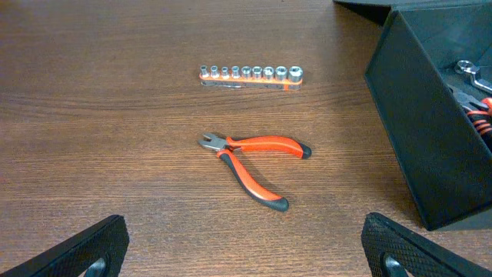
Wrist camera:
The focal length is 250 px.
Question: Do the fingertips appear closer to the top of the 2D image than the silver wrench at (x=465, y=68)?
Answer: No.

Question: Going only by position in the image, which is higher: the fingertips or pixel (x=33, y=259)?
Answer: The fingertips are higher in the image.

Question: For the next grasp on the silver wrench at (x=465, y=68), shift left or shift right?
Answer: Looks like right.

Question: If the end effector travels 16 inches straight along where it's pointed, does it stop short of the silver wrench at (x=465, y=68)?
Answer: No

